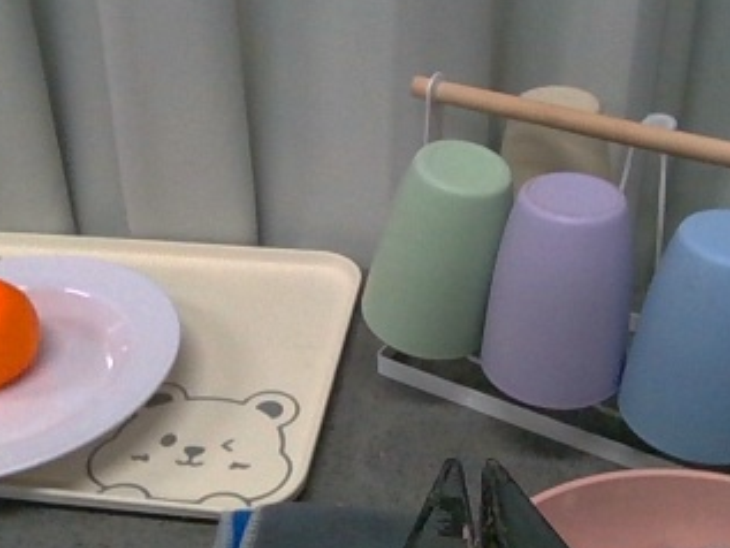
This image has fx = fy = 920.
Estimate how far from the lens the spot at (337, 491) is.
0.503 m.
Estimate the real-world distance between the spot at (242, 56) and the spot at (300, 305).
0.181 m.
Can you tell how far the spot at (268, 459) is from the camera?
0.520 m.
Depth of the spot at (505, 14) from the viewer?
0.628 m.
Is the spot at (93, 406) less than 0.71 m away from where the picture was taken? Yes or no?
Yes.
